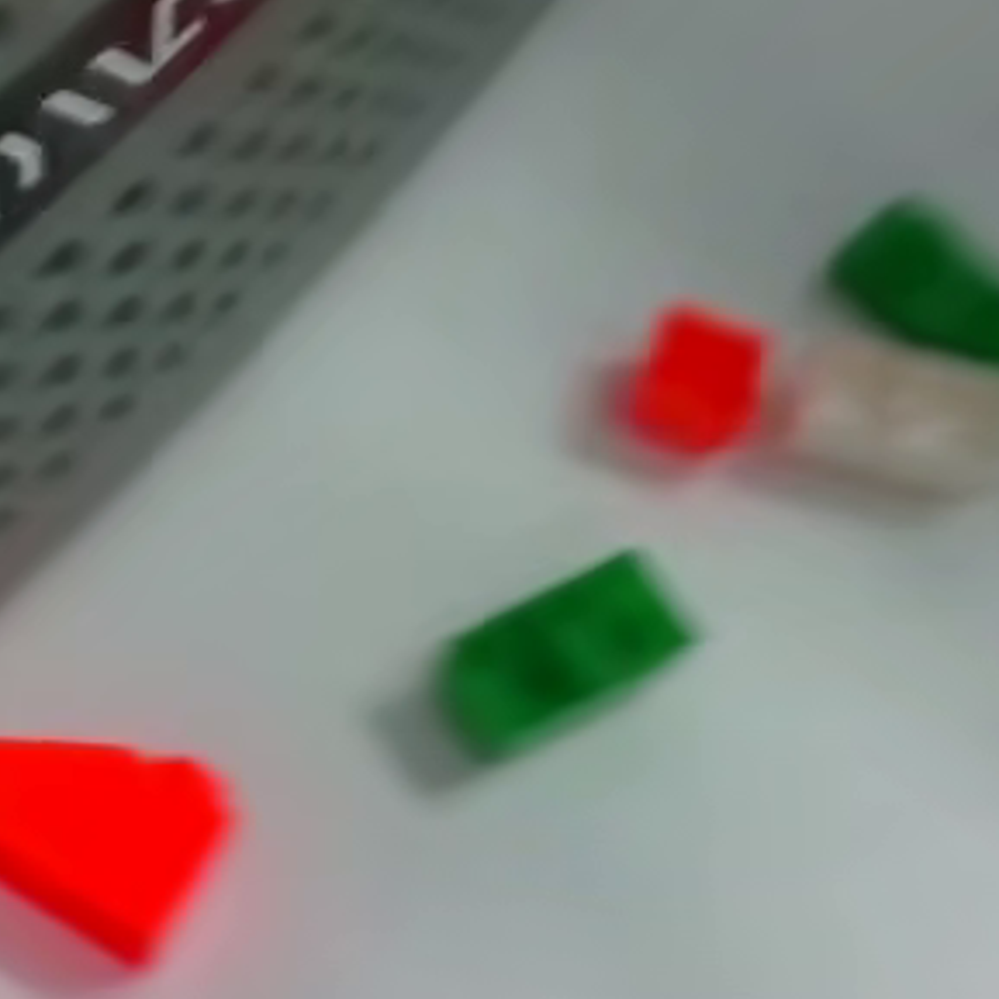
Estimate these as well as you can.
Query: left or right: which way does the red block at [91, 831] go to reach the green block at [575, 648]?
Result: right
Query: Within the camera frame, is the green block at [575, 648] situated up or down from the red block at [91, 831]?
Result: up
